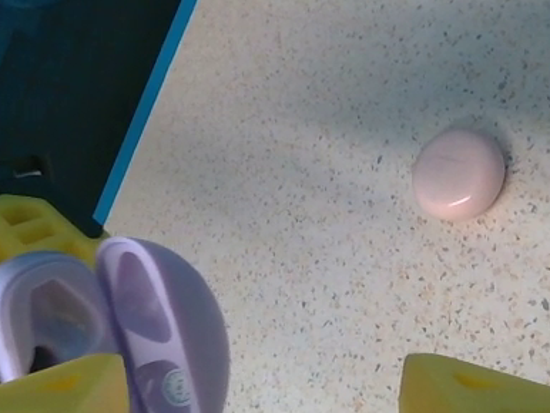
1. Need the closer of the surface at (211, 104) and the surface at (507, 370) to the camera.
the surface at (507, 370)
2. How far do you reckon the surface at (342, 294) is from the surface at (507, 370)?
0.111m
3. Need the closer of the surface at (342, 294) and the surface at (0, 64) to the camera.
the surface at (342, 294)
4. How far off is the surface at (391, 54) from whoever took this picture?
0.373m
